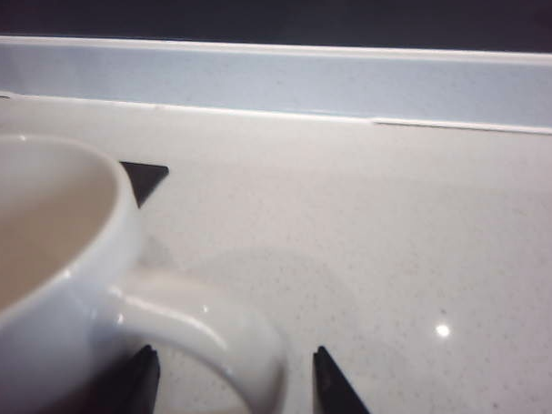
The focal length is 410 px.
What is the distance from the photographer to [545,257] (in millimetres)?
209

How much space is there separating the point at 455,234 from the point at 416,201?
0.112 ft

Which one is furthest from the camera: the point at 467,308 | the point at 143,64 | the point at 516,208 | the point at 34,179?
the point at 143,64

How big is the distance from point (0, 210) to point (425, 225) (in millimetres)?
198

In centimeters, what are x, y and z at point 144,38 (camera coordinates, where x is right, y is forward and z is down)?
(-12.0, 37.7, -15.3)

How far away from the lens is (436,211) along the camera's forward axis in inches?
9.57

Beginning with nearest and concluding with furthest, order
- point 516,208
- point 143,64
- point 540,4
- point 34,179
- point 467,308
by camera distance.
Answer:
point 34,179
point 467,308
point 516,208
point 540,4
point 143,64

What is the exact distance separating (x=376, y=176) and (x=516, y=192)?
8.5cm

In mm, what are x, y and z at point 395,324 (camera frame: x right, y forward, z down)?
(51, 177, 50)

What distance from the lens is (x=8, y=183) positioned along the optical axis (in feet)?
0.404

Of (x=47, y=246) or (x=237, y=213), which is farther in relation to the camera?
(x=237, y=213)

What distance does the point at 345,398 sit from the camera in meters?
0.078

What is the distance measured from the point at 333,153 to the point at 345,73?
0.075m

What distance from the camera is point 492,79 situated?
311 millimetres

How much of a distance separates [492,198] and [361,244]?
0.095m

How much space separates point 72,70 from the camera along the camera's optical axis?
387 mm

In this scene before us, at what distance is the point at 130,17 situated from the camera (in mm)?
370

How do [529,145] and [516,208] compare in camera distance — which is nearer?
[516,208]

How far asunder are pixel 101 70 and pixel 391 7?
0.849ft

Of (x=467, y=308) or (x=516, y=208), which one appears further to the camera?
(x=516, y=208)

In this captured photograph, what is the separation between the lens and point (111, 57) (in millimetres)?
371

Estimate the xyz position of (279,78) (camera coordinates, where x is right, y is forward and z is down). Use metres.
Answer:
(0.003, 0.348, -0.108)

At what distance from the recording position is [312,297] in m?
0.191
